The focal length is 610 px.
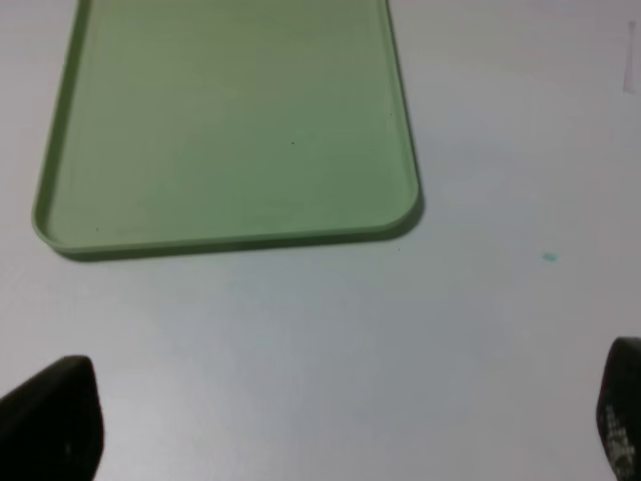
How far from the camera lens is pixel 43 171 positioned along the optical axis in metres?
0.451

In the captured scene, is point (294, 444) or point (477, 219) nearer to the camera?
point (294, 444)

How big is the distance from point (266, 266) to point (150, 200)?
0.334 feet

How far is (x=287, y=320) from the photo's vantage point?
392 millimetres

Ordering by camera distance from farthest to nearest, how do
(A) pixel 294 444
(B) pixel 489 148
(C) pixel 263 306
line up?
1. (B) pixel 489 148
2. (C) pixel 263 306
3. (A) pixel 294 444

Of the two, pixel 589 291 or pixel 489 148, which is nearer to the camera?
pixel 589 291

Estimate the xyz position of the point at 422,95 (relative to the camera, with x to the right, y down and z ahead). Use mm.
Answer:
(82, -115, 489)

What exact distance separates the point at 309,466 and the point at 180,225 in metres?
0.186

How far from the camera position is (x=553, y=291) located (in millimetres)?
396

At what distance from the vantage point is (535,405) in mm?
358

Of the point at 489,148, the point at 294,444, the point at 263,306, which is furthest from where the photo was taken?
the point at 489,148

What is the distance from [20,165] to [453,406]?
357 mm

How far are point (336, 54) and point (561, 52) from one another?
0.610ft

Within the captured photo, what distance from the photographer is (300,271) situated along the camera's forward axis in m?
0.410

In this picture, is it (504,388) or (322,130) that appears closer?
(504,388)

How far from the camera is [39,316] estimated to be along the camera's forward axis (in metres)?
0.399

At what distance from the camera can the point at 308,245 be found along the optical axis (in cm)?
42.0

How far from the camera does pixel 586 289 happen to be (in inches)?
15.58

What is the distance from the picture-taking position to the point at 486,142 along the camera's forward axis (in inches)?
18.17

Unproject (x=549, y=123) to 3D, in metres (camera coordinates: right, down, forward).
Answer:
(0.175, -0.088, 0.469)

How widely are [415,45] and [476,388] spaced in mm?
296

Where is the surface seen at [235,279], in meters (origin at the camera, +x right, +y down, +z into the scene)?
(-0.057, 0.027, 0.409)

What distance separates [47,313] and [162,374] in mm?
92
